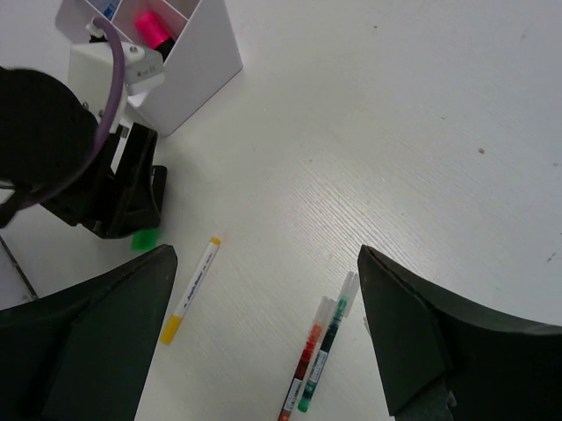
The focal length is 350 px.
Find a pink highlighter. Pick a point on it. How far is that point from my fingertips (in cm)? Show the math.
Where the fingertips would meet: pixel (266, 253), depth ≈ 14.9 cm
Pink highlighter: pixel (149, 25), depth ≈ 39.3 cm
Ahead = object depth − fingertip depth = 39.3 − 14.9 = 24.4 cm
Right of the fingertips ≈ -14.5 cm
Down from the fingertips ≈ -23.6 cm
Straight-line distance = √(ahead² + right² + down²) = √(24.4² + (-14.5)² + (-23.6)²) = 36.9 cm
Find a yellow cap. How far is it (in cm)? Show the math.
Position in the image: (174, 322)
Edges: (163, 343), (177, 316)
Size in pixels = √((177 − 163)² + (343 − 316)²) = 30 px
Actual size ≈ 3.1 cm
Depth = focal length × actual size ÷ size in pixels = 350 × 3.1 ÷ 30 = 36.2 cm
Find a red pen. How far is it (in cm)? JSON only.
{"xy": [325, 311], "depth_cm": 34.9}
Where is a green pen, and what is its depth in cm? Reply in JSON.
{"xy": [349, 288], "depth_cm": 35.3}
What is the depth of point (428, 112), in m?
0.40
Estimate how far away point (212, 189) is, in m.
0.41
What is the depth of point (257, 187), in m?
0.40
